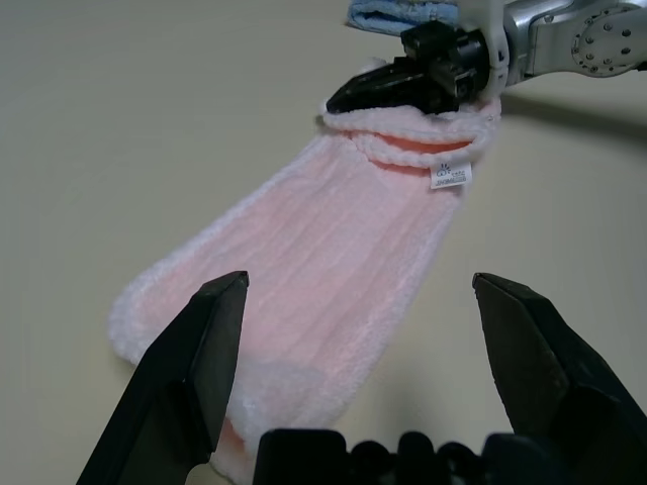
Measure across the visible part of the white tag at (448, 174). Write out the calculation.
Physical span ≈ 2.8 cm
Opposite edges: (431, 177), (471, 171)
Apparent span = sqrt((471 - 431)^2 + (177 - 171)^2) = 40 px
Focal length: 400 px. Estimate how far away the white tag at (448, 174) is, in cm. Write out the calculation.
Distance from the camera = focal length * physical span / apparent span = 400 * 2.8 / 40 = 28.0 cm
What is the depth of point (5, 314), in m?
0.206
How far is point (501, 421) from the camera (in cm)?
17.3
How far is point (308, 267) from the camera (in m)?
0.220
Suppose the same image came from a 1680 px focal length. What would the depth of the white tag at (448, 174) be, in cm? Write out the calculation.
Distance from the camera = focal length * physical span / apparent span = 1680 * 2.8 / 40 = 117.6 cm
